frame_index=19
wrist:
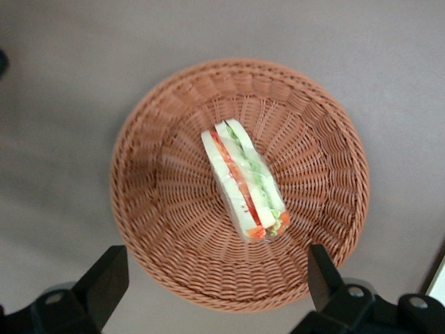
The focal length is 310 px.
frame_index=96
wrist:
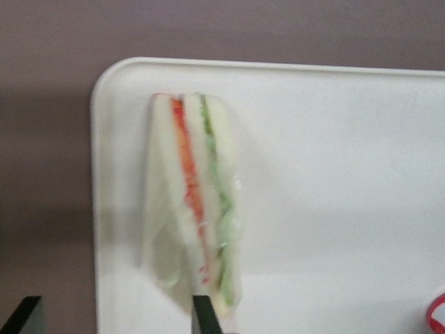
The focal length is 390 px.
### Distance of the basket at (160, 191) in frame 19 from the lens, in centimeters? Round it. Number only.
39

